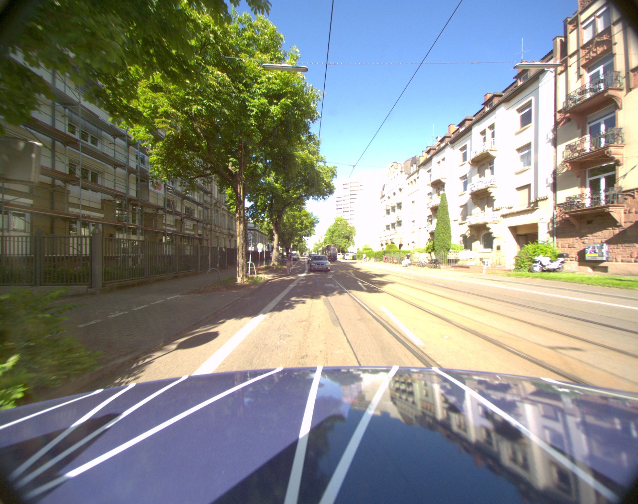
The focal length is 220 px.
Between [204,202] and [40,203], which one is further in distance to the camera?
[204,202]

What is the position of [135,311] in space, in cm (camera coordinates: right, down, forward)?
(-528, 162, 639)

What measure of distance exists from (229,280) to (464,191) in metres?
28.8

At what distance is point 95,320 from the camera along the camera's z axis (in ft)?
18.0

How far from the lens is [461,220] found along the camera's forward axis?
27469 millimetres

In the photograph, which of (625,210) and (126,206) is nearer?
(625,210)

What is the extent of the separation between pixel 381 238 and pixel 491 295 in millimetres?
42475

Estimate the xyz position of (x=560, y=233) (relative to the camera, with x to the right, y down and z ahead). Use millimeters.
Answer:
(17704, -1507, 16516)

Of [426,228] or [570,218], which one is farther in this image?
[426,228]

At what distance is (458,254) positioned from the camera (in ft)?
90.9

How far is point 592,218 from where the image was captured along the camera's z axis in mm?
14713

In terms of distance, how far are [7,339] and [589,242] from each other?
80.9ft

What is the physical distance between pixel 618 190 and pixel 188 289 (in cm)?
2454

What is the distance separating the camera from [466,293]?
363 inches

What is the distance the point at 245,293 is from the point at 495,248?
78.0 ft

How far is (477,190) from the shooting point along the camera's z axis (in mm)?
22885

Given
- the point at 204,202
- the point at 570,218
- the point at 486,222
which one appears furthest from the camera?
the point at 204,202

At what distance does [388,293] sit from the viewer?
919 centimetres

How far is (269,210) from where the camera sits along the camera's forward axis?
21460 millimetres

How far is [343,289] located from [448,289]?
4.84 m

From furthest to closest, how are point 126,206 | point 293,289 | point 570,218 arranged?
point 126,206, point 570,218, point 293,289

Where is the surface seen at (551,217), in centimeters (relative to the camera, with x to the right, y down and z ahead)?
(1757, -280, 1704)

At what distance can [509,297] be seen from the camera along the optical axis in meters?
8.50
